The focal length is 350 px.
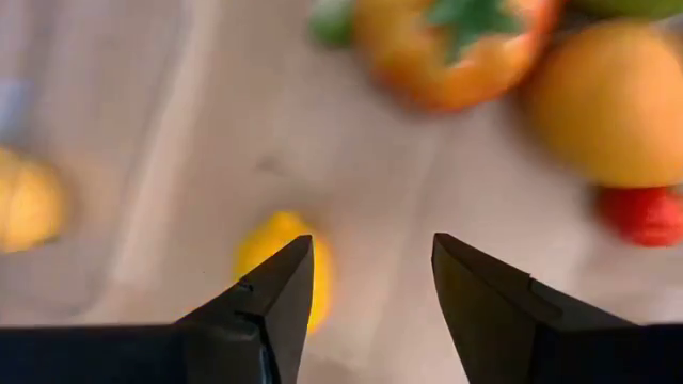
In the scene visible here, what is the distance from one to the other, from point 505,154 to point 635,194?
0.198 ft

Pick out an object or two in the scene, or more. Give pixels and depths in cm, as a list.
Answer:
- lemon (274, 237): 19.6 cm

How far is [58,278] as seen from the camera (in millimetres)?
233

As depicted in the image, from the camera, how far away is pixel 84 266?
0.229 meters

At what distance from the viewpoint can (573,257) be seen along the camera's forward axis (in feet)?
0.632

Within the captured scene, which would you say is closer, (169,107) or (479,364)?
(479,364)

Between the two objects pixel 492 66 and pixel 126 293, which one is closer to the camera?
pixel 492 66

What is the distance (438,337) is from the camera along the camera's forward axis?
0.206 m

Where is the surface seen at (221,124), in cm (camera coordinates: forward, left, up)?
(20.9, 7.1, 4.1)

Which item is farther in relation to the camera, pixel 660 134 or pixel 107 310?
pixel 107 310

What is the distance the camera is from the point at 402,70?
149 mm

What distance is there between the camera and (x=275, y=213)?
21.0 centimetres

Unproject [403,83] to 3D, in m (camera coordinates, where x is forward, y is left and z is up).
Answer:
(0.155, -0.028, 0.049)

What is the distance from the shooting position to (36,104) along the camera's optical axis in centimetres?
22.2

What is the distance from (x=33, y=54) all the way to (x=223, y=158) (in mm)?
140

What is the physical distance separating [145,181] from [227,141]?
2.39 inches

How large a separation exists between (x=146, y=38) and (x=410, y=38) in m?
0.165

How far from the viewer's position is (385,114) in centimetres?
19.7
